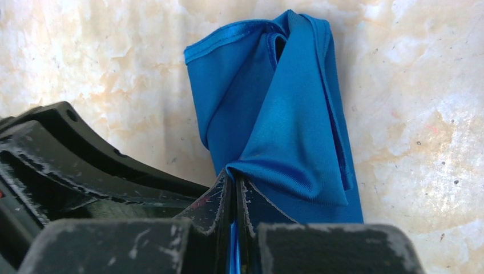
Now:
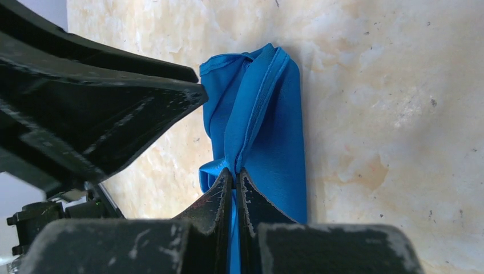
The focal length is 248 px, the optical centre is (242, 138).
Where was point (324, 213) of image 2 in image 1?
[379, 201]
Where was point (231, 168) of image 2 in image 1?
moved
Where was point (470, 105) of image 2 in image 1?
out of view
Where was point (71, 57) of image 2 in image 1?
moved
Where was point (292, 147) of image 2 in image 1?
[329, 129]
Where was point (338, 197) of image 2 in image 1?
[394, 177]
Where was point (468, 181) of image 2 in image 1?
out of view
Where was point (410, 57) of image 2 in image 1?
out of view
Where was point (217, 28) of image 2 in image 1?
[184, 12]
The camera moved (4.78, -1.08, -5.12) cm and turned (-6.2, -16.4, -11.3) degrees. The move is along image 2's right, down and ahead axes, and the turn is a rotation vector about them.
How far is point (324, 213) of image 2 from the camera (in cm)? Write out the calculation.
In image 1: (379, 201)
Lens distortion: small
Without the rotation = (379, 201) rotated by (6.2, 16.4, 11.3) degrees = (468, 222)
Disparity in x = 468 − 324 = 144 px
Pixels from centre = 468 − 242 = 226 px
Depth = (focal length × move right − pixels from centre × move ahead) ÷ disparity = (248 × 4.78 − 226 × (-5.12)) ÷ 144 = (1185.44 − (-1157.12)) ÷ 144 = 2342.56 ÷ 144 = 16.3 cm
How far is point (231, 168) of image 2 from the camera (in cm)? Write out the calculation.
In image 1: it moved, so can't triangulate
Estimated depth ≈ 13.1 cm
